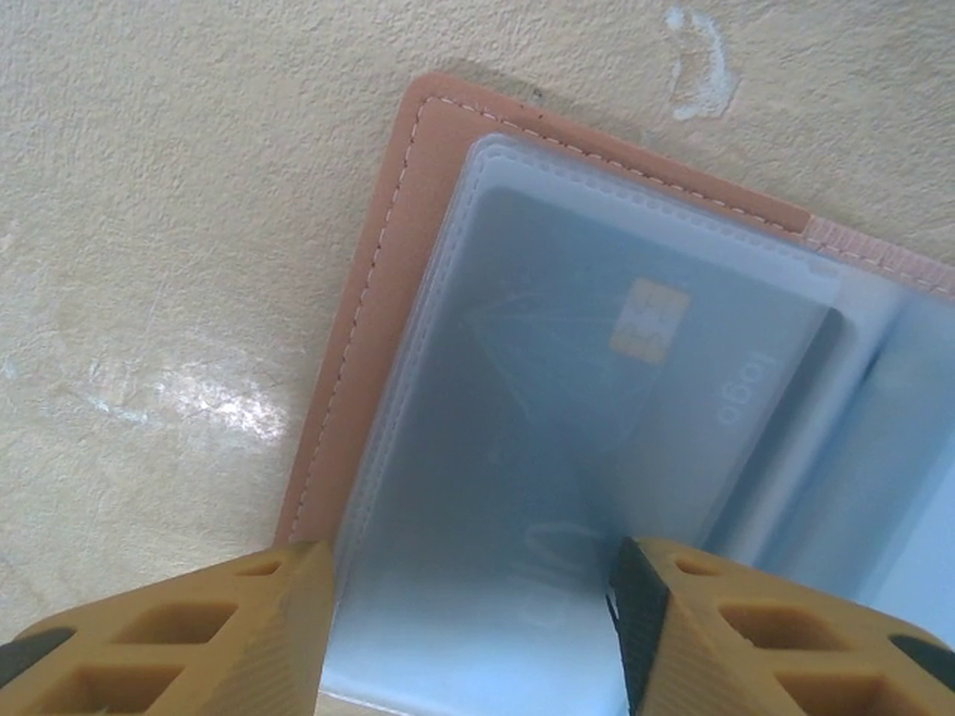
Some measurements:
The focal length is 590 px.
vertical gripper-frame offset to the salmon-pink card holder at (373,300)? 3.9 cm up.
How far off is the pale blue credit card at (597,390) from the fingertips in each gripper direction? 1.8 cm to the right, 2.8 cm up and 0.9 cm forward.
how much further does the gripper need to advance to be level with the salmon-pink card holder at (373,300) About 1.7 cm.
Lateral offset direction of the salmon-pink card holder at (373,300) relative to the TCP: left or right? Left.
